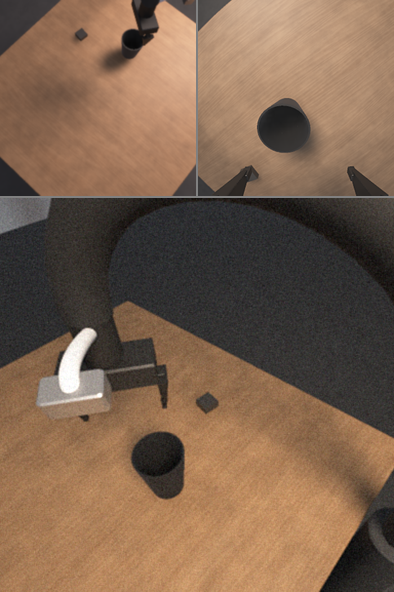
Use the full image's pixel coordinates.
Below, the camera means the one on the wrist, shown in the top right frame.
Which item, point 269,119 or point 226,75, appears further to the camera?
point 226,75

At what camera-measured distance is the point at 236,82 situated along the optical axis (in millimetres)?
356

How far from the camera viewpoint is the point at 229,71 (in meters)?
0.350

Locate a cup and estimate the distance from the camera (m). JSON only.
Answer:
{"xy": [283, 126], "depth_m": 0.355}

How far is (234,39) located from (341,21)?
0.242 m

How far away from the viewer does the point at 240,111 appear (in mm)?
370

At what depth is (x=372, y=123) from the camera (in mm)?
376

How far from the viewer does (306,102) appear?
0.364 metres

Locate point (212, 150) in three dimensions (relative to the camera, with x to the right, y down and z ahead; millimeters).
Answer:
(-233, 148, 395)

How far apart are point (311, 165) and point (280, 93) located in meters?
0.205

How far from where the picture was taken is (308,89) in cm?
35.9

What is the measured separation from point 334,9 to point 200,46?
32.8 cm

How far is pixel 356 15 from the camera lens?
12.67 inches

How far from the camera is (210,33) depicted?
33.1cm

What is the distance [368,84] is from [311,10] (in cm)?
21.5

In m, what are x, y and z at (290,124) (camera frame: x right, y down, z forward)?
(-0.012, 0.059, 0.365)
